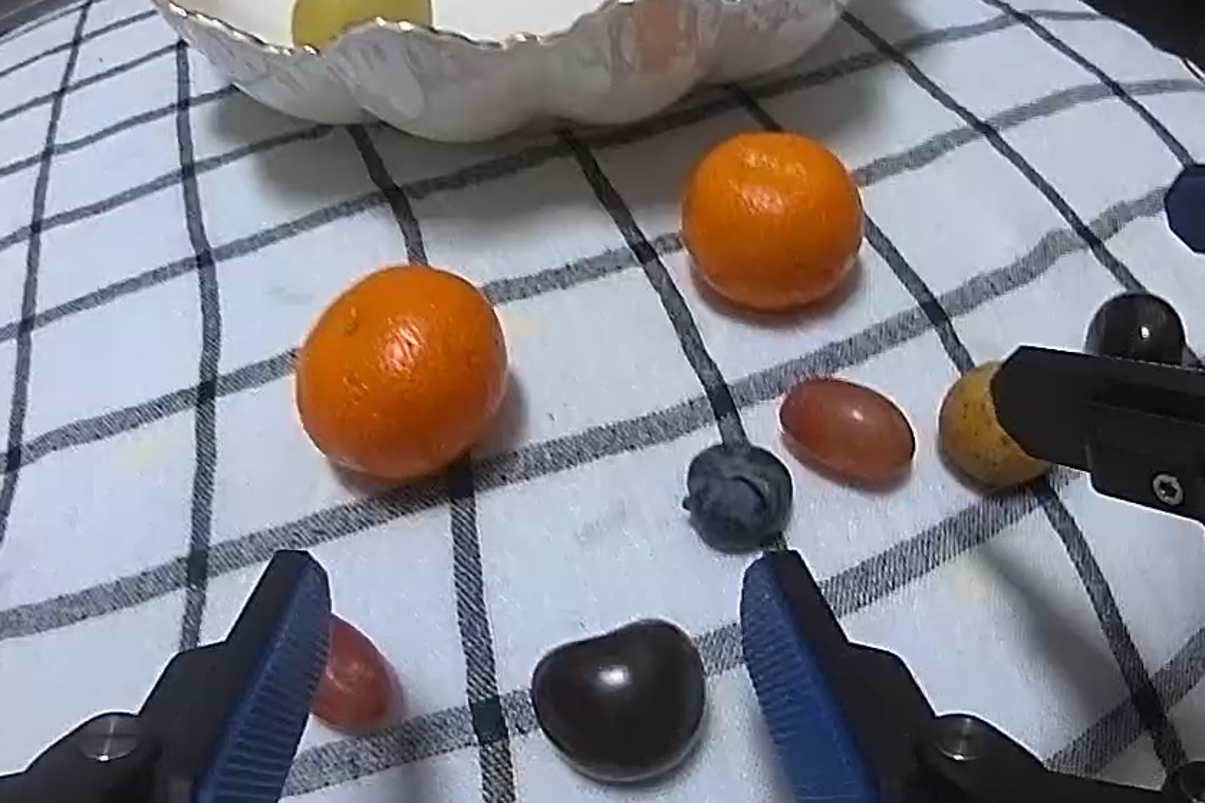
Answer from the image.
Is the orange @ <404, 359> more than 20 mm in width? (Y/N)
Y.
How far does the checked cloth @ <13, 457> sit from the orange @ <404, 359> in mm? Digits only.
125
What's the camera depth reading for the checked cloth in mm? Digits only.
209
